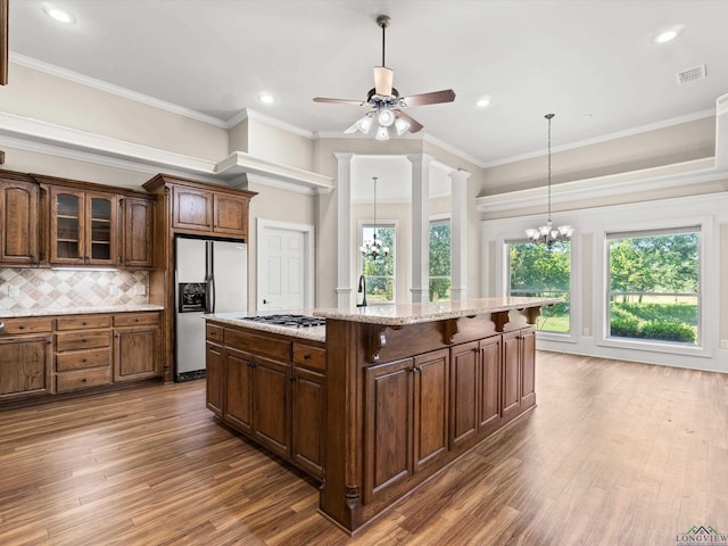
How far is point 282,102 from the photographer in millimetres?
4949

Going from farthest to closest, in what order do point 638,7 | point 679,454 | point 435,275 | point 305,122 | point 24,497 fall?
point 435,275 > point 305,122 > point 638,7 > point 679,454 > point 24,497

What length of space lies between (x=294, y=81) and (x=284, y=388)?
3.64 m

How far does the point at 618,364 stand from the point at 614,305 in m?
1.03

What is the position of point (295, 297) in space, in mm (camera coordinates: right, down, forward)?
(-1068, 379, 5852)

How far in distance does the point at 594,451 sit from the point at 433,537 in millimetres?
1630

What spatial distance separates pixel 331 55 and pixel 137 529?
418 centimetres

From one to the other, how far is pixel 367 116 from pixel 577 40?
2201 mm

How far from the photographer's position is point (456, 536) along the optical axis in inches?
72.7

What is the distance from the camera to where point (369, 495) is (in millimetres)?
1941

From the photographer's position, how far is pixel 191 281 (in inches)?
181

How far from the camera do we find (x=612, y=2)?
3.16m

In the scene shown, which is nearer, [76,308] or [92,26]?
[92,26]

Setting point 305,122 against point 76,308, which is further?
point 305,122

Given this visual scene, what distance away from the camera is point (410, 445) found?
2180 mm

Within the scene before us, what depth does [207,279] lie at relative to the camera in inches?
186

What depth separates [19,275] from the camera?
403 centimetres

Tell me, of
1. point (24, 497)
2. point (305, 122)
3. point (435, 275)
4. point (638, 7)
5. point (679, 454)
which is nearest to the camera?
point (24, 497)

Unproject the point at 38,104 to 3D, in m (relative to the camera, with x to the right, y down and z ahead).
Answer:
(-3.49, -1.81, 4.04)

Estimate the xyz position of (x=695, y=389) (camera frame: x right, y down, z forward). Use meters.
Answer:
(3.79, 1.33, 4.31)

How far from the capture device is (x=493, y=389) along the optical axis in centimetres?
297

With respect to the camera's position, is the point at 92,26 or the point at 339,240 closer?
the point at 92,26

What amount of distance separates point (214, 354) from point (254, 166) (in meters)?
2.81
